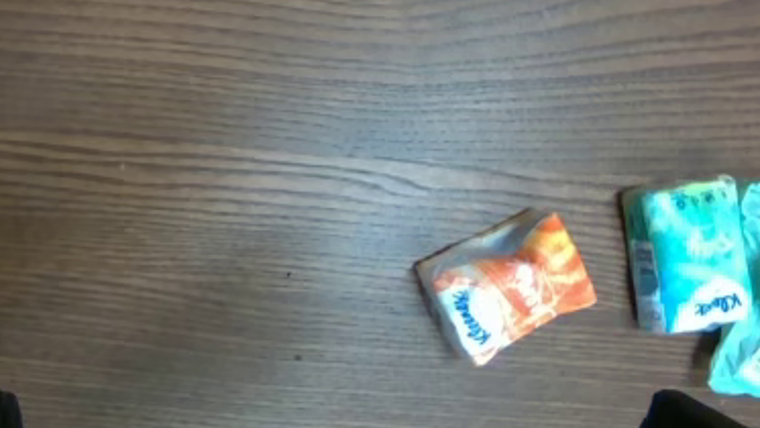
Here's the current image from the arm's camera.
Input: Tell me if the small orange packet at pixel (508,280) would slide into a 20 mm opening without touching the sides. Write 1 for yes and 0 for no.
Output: 0
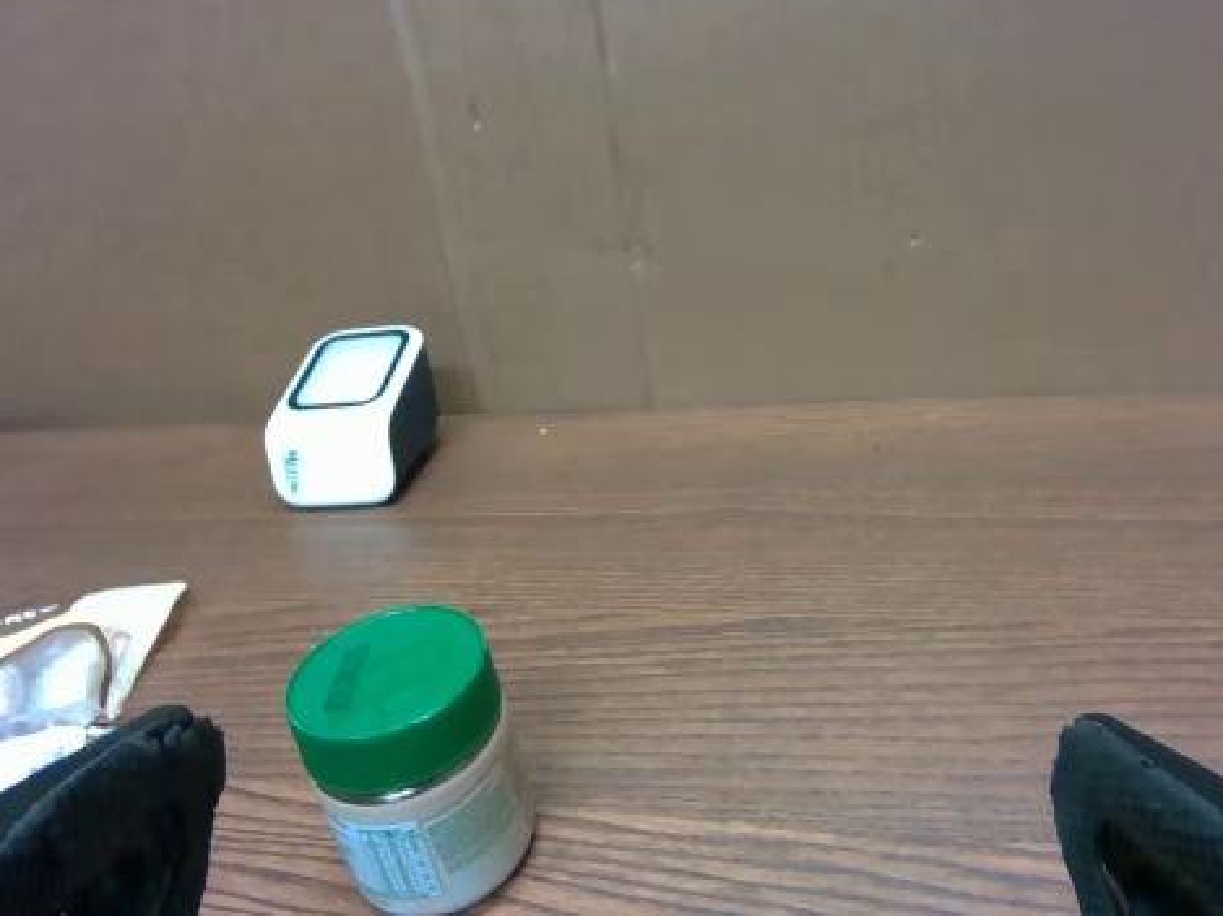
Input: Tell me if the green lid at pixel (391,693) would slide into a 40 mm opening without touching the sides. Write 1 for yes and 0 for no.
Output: 0
